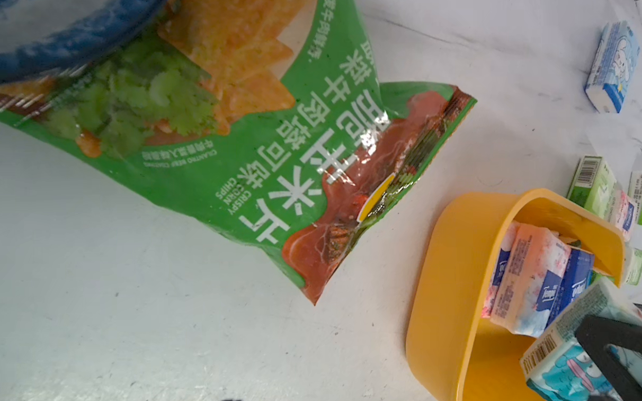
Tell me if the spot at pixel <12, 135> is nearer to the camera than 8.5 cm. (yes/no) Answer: No
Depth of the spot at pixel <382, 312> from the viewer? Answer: 24.1 cm
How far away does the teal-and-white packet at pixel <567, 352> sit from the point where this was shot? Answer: 15.9 cm
